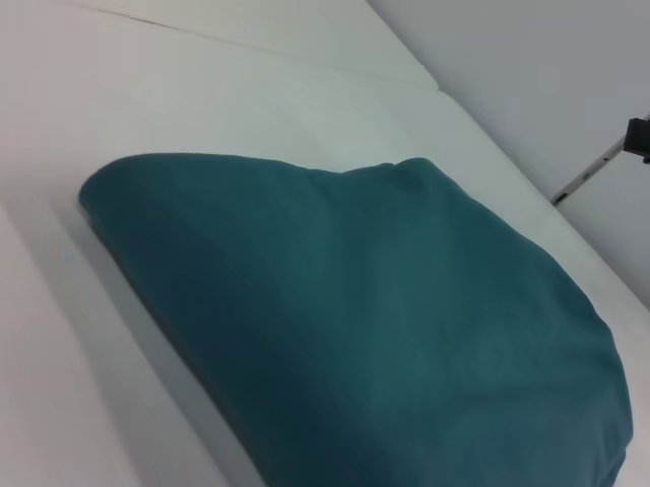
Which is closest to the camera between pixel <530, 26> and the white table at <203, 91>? white table at <203, 91>
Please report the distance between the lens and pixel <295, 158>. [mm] 390
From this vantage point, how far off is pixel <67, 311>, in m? 0.208
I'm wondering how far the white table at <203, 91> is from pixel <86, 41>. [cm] 7.0
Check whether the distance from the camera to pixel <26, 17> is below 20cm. No.
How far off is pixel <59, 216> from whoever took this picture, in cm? 23.4
